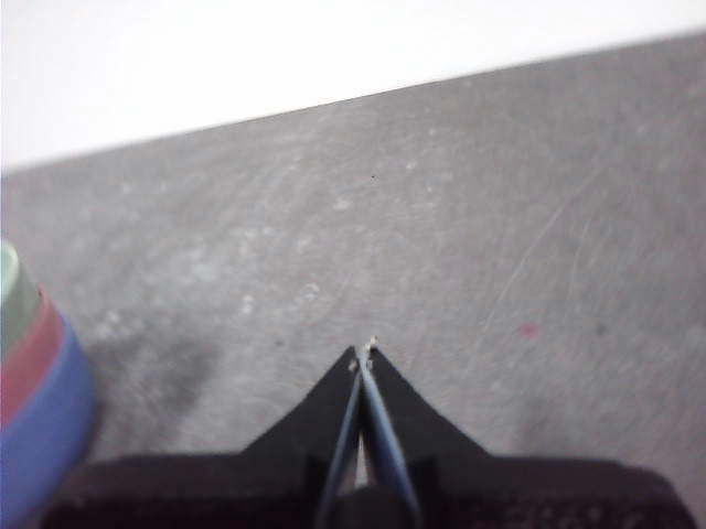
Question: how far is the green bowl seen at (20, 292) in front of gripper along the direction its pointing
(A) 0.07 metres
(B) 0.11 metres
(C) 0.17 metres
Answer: B

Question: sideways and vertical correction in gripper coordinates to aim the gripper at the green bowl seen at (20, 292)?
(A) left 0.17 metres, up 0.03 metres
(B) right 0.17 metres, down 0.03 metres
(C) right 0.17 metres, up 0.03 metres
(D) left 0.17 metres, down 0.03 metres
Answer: D

